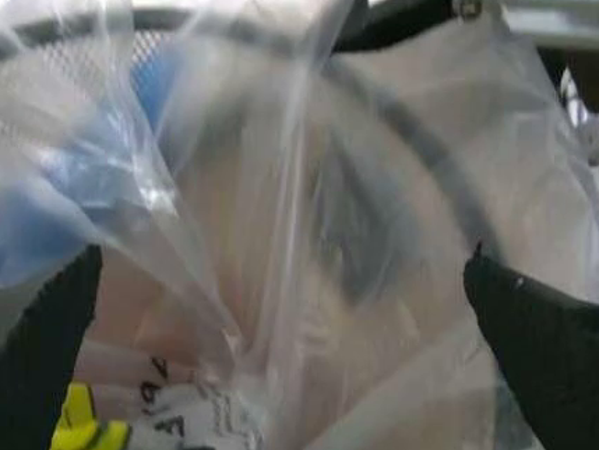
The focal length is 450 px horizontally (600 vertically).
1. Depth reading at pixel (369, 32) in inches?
6.2
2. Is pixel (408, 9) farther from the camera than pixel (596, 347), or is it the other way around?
pixel (408, 9)
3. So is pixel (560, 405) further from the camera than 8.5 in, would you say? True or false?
False
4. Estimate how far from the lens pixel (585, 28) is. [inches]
5.4
